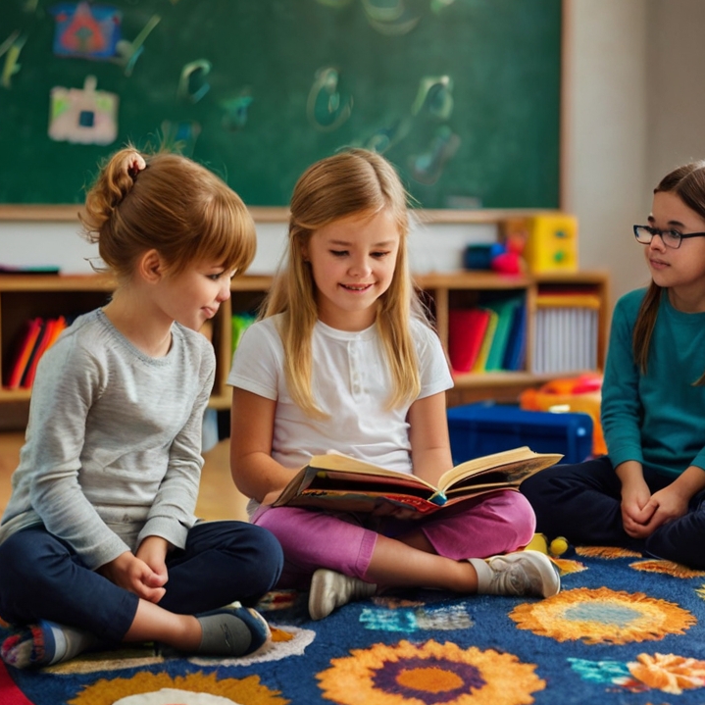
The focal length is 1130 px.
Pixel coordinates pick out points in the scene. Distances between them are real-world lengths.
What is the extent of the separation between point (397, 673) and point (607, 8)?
3.11 m

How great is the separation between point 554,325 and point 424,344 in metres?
1.99

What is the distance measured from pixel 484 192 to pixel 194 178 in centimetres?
252

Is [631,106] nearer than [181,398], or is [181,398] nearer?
[181,398]

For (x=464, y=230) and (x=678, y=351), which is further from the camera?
(x=464, y=230)

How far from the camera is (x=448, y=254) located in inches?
146

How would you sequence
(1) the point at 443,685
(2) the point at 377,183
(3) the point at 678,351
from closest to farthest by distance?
(1) the point at 443,685 < (2) the point at 377,183 < (3) the point at 678,351

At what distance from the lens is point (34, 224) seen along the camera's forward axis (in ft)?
10.5

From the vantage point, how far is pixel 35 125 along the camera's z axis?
3.14 metres

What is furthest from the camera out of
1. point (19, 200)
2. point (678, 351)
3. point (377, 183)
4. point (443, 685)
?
point (19, 200)

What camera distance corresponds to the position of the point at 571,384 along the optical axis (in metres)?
3.10

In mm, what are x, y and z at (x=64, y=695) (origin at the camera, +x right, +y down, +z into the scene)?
(-291, 347, 1159)

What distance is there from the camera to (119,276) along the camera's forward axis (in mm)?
1370

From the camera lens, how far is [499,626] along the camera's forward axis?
1393 millimetres

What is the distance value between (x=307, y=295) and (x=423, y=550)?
0.40 meters

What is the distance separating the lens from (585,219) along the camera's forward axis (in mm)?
3858

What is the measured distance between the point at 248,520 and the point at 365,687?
739mm

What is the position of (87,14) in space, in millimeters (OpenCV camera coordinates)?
(-734, -939, 3152)

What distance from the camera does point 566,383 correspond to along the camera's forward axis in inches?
123

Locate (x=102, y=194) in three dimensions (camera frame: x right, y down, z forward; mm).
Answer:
(-297, -188, 1352)

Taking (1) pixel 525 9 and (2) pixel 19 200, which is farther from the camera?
(1) pixel 525 9

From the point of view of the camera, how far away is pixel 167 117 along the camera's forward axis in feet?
10.7

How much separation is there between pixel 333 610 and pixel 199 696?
1.08 feet
